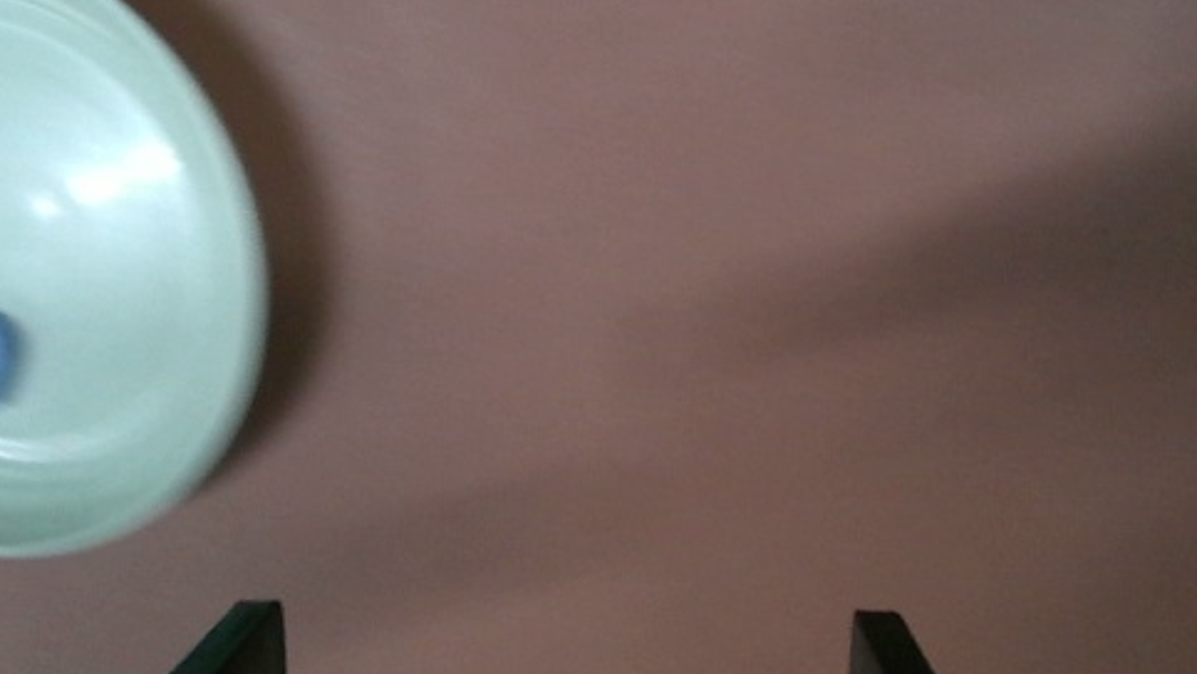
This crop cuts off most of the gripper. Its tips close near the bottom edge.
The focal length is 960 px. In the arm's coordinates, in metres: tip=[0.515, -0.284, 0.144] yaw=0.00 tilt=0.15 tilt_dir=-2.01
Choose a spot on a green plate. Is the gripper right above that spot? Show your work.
Green plate: at (35, 169)
Where the gripper would land: (626, 384)
Offset right in the image ≈ -0.183 m
Offset up in the image ≈ 0.074 m
Image right, in the arm's axes = (cos(yaw), sin(yaw)) = (cos(0.00), sin(0.00)) = (1.000, 0.000)
Image up, in the arm's axes = (-sin(yaw), cos(yaw)) = (0.000, 1.000)
Move = offset right × image right + offset up × image up = -0.183 × (1.000, 0.000) + 0.074 × (0.000, 1.000) = (-0.183, 0.074) m
New position = tip + move = (0.515, -0.284) + (-0.183, 0.074) = (0.332, -0.210) m
Distance to move = √((-0.183)² + 0.074²) = 0.197 m
Lined up (within 0.02 m)? 0.197 ≥ 0.02, so no
